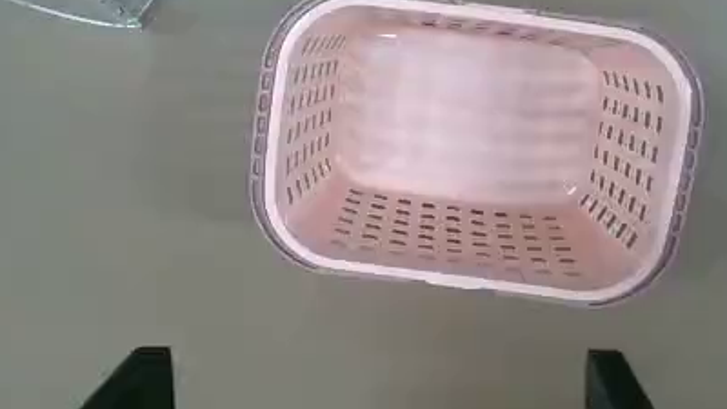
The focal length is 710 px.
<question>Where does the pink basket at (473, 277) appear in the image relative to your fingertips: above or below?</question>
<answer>Above</answer>
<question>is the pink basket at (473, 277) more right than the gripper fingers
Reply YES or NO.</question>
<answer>YES</answer>
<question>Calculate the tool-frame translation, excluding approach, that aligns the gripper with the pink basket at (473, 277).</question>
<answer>4cm right, then 10cm down</answer>
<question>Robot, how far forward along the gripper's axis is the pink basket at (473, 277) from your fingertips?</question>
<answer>Roughly 34cm</answer>
